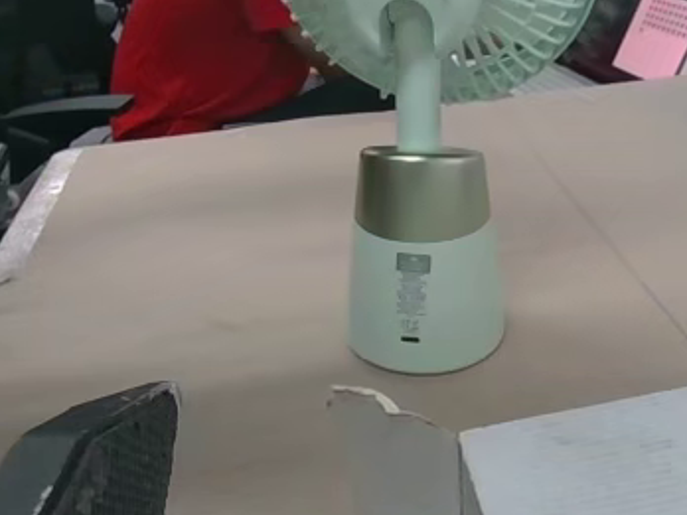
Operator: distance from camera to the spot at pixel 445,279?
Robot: ~34.6 cm
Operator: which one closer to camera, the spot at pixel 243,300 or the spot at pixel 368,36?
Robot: the spot at pixel 368,36
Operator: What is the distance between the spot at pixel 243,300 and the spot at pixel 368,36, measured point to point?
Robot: ~17.7 cm
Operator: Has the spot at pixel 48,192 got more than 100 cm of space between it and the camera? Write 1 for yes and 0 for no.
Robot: 0
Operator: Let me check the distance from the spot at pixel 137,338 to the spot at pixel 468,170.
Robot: ~19.8 cm
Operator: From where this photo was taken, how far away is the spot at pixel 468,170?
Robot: ~34.0 cm
